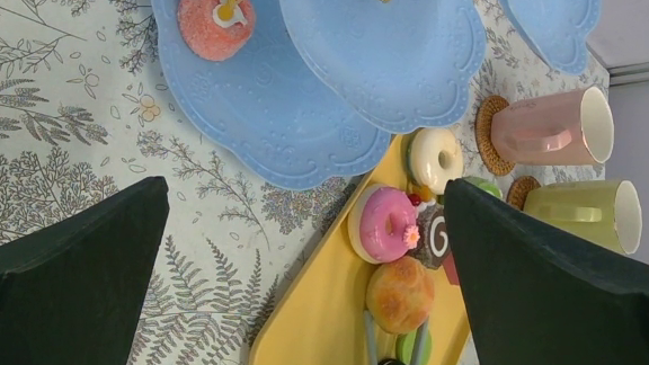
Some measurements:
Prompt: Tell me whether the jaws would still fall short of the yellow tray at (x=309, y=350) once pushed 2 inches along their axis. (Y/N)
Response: N

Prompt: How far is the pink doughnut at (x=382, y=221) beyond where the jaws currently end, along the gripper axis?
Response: ~4.7 inches

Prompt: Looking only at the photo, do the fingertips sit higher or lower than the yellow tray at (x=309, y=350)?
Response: higher

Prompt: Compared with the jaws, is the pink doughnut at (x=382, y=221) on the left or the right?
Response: right

